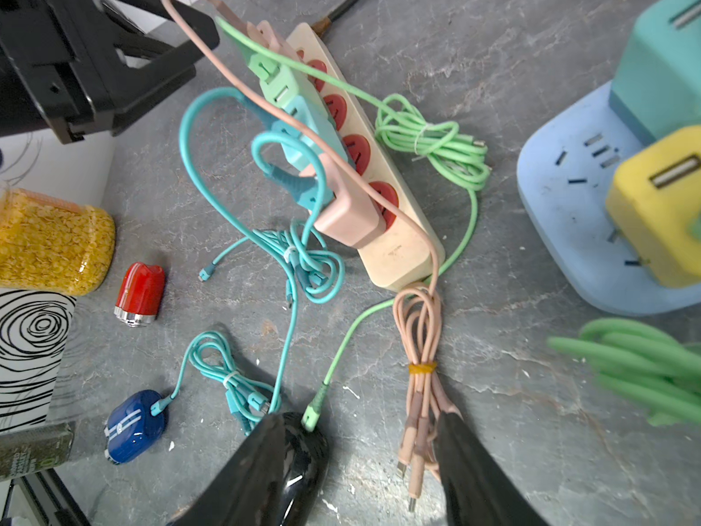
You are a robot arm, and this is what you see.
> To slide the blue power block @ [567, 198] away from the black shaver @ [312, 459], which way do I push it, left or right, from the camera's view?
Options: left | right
right
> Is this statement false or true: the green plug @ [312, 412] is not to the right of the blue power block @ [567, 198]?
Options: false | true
true
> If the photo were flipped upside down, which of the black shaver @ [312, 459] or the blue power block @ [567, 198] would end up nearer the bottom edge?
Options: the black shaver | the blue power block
the blue power block
